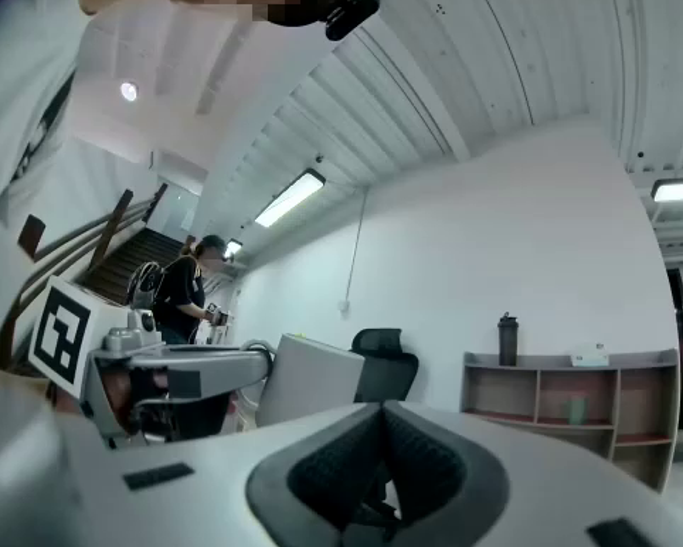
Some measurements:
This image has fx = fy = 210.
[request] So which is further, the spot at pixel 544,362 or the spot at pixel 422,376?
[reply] The spot at pixel 422,376
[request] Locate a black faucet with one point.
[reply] Can't see any black faucet
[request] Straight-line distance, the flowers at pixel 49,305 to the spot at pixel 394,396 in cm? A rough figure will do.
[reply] Not in view
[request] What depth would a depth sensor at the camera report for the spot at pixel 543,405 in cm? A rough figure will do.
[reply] About 52 cm
